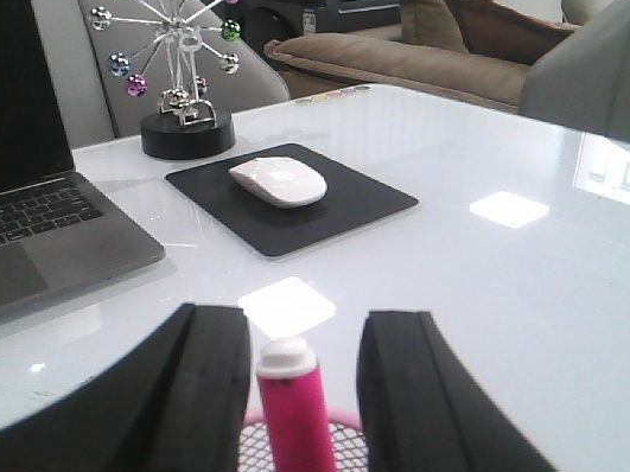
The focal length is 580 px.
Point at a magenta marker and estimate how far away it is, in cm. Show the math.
Pixel: (288, 375)
Opposite edges: (270, 436), (327, 426)
Size in pixels = sqrt((327 - 270)^2 + (436 - 426)^2) = 58 px
Real size ≈ 1.1 cm
Depth = focal length * real size / size in pixels = 580 * 1.1 / 58 = 11.0 cm
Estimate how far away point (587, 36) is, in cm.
91.5
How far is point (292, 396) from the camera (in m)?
0.11
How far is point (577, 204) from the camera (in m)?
0.52
